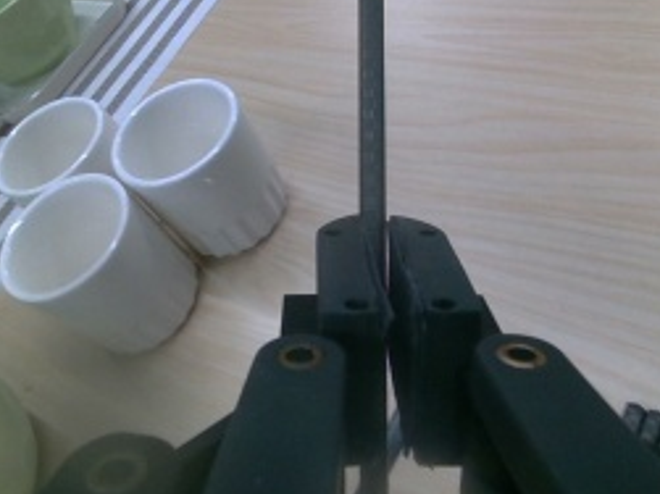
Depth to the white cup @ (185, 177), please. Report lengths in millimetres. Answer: 238
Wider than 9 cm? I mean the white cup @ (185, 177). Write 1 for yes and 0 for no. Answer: 0
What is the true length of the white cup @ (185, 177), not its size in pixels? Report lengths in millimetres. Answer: 87
